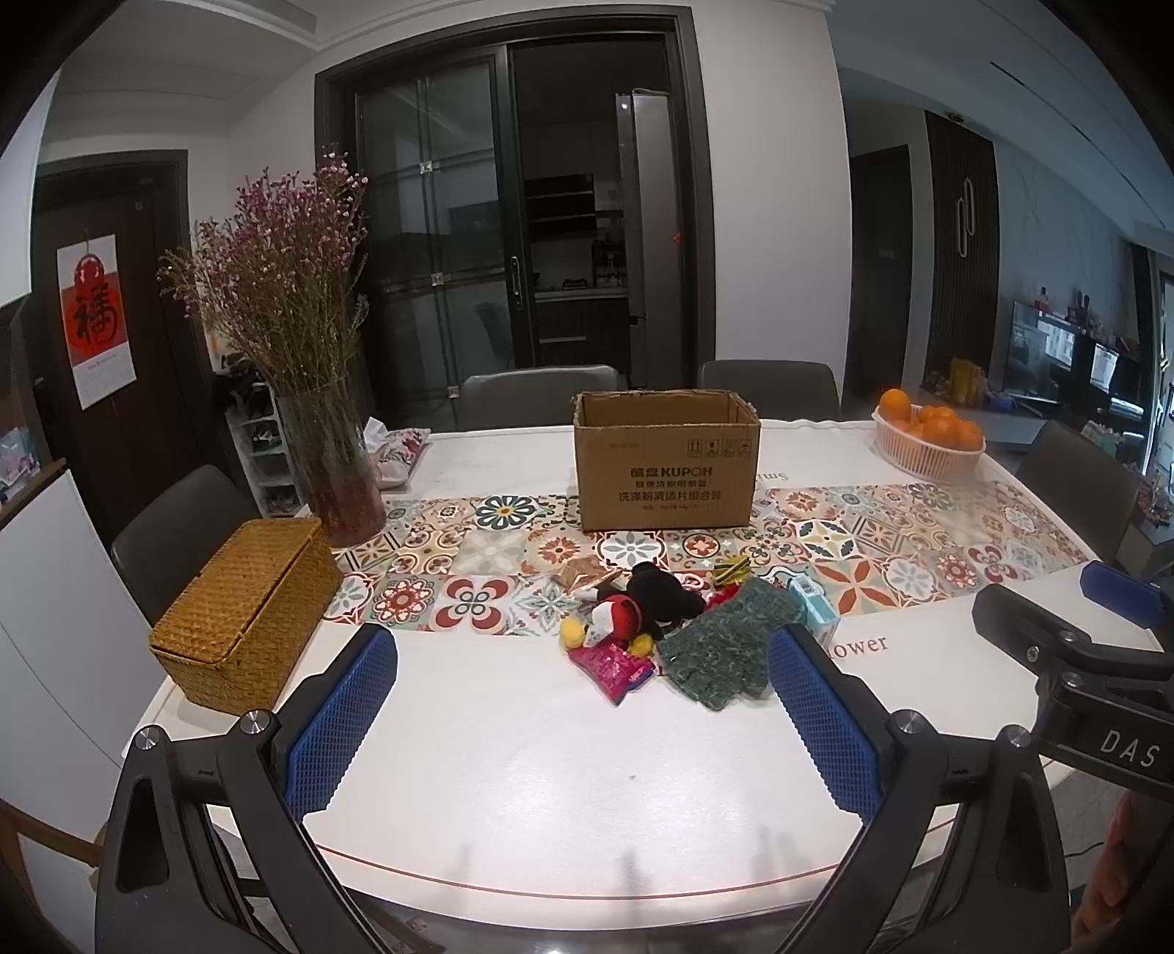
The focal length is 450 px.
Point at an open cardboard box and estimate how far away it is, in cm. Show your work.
Pixel: (663, 463)
Edge pixels: (575, 462), (758, 458)
Apparent span = √((758 − 575)² + (462 − 458)²) = 183 px
Real span ≈ 23.5 cm
Distance = focal length × real span / apparent span = 450 × 23.5 / 183 = 57.8 cm
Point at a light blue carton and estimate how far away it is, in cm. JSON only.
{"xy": [814, 614], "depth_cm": 38.5}
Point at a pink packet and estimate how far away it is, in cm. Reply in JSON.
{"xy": [613, 667], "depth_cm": 39.5}
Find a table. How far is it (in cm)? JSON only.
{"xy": [557, 762], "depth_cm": 33.3}
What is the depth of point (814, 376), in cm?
97.6
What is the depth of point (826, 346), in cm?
160.4
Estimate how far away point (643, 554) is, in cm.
57.1
